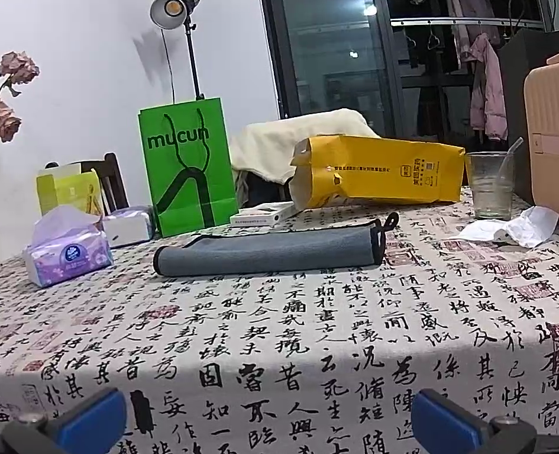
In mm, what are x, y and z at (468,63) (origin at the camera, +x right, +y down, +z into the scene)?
(1473, -1329, 3087)

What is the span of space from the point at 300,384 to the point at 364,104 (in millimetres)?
2282

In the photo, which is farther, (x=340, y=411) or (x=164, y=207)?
(x=164, y=207)

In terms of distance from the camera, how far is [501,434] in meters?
0.075

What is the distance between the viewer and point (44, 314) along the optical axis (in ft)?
1.624

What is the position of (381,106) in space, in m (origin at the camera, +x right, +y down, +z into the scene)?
(0.571, -0.686, 2.374)

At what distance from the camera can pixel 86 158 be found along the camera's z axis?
1462mm

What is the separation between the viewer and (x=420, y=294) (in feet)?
1.288

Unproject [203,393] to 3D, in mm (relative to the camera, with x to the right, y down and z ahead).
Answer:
(-58, 126, 315)

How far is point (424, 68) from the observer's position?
10.597ft

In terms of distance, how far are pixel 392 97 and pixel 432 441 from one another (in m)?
2.412

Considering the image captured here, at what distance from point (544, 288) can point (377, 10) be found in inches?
88.60

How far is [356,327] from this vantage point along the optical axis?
339 millimetres

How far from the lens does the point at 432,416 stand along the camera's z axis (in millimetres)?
110

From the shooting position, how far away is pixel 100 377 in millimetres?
325

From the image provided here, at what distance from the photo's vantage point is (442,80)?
324.3 cm

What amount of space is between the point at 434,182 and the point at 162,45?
1.752 m

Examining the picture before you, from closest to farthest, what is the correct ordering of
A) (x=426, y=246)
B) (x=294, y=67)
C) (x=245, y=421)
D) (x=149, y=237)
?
1. (x=245, y=421)
2. (x=426, y=246)
3. (x=149, y=237)
4. (x=294, y=67)

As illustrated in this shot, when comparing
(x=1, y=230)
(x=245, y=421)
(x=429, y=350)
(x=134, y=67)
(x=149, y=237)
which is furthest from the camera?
(x=134, y=67)

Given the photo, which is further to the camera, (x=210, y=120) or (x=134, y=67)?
(x=134, y=67)

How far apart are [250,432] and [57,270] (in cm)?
46.5

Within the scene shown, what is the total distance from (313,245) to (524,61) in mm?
509
